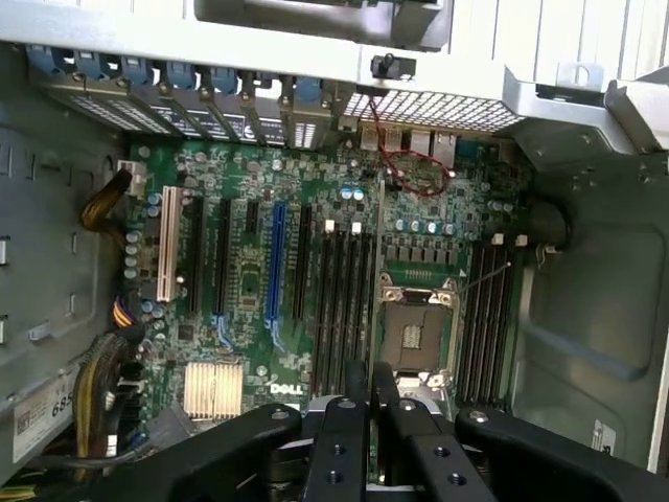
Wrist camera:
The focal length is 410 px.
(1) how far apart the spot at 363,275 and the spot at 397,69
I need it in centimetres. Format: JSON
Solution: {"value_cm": 18}
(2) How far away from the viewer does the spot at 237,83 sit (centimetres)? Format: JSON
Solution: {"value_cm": 20}
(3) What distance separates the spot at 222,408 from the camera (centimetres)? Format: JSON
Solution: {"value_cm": 33}
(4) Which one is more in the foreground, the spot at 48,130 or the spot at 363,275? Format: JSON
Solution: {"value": "spot at 48,130"}
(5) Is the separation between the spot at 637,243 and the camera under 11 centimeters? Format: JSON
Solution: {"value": false}
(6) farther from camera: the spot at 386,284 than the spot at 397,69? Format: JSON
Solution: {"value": true}
